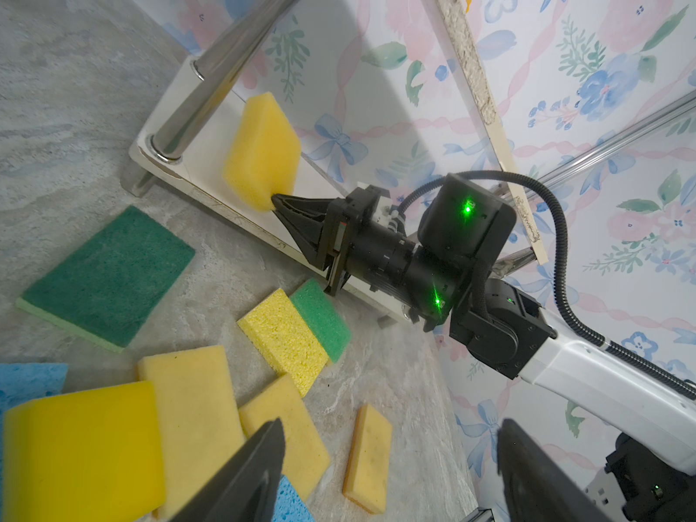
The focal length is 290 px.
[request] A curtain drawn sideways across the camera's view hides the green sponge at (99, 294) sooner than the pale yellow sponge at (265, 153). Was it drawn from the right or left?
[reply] left
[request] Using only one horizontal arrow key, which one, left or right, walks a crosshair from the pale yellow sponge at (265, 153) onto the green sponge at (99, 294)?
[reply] left
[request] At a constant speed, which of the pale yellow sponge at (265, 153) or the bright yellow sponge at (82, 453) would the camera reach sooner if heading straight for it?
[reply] the bright yellow sponge
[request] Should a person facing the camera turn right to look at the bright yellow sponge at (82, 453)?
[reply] yes
